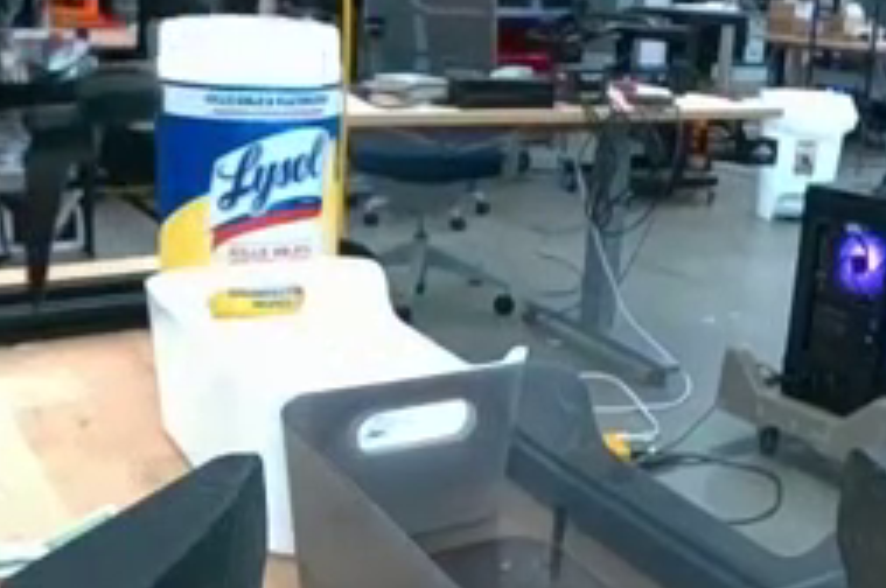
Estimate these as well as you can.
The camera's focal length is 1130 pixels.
Q: How wide does the hand have to open to take the Lysol wipes canister in inches?
A: 4.0 inches
Q: Please tell me the depth of the white bin at (236,365) as seen from the camera. (Unit: inches)
A: 21.5 inches
